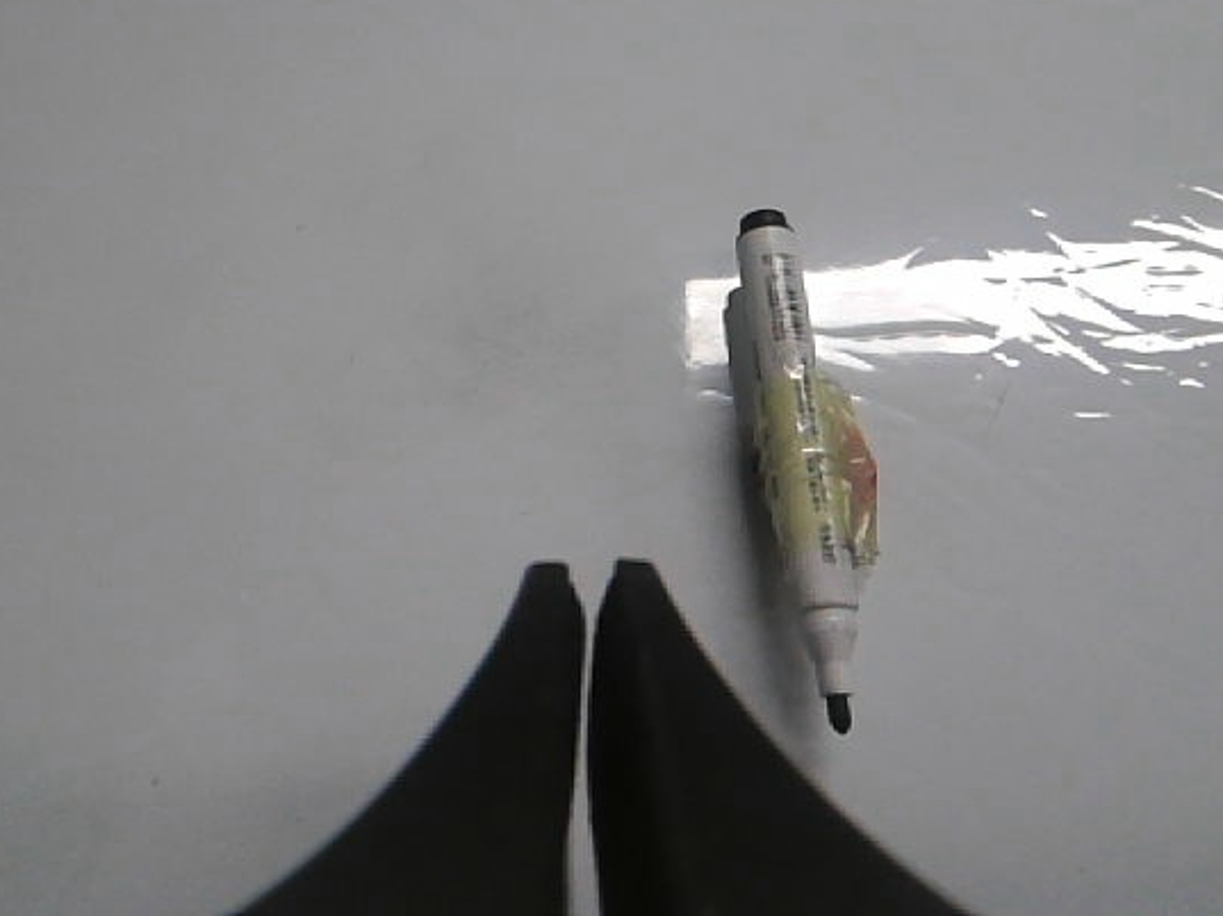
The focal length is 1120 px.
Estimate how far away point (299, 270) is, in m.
0.318
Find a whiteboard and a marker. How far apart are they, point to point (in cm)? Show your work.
Whiteboard: at (269, 165), depth ≈ 33.4 cm
Marker: at (802, 461), depth ≈ 26.4 cm
Difference across the image ≈ 16.5 cm
Depth difference = 33.4 − 26.4 = 7.0 cm
Total distance = √(difference across the image² + depth difference²) = √(16.5² + 7.0²) = 17.9 cm
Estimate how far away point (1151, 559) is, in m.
0.278
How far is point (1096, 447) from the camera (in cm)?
29.0
